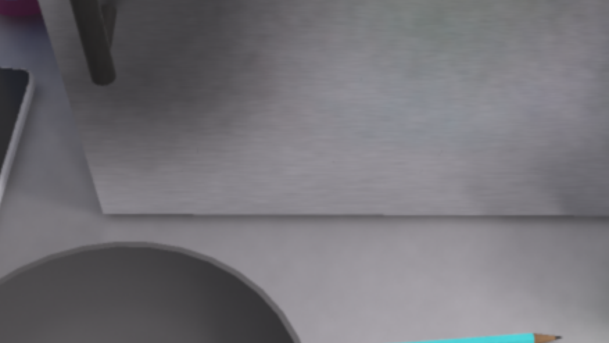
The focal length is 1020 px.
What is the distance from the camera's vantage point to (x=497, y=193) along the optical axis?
577 millimetres

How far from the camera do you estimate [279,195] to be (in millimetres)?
582

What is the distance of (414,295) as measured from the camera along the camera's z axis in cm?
56.6

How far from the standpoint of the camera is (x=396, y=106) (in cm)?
51.9

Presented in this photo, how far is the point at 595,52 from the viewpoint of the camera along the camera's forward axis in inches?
19.05

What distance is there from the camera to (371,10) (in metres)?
0.47

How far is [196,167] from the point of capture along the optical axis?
1.845 feet

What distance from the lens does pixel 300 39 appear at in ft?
1.58
